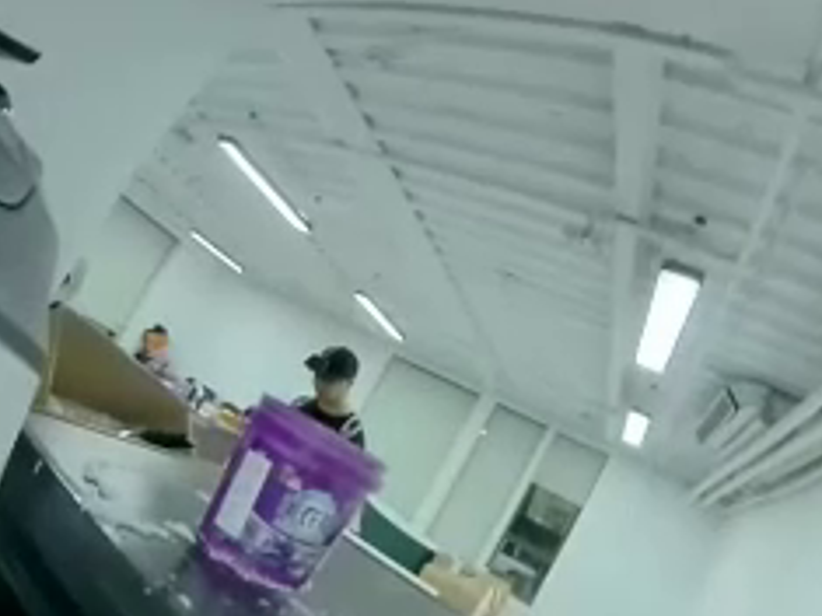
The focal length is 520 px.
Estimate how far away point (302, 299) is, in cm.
508.2
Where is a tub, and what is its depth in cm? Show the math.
Location: (281, 509)
Edges: (224, 467), (341, 537)
Span in the image = √((341 - 224)² + (537 - 467)²) = 136 px
Physical span ≈ 13.8 cm
Depth = focal length · physical span / span in the image = 520 · 13.8 / 136 = 52.8 cm
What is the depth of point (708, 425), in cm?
349.8
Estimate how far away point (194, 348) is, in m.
4.873
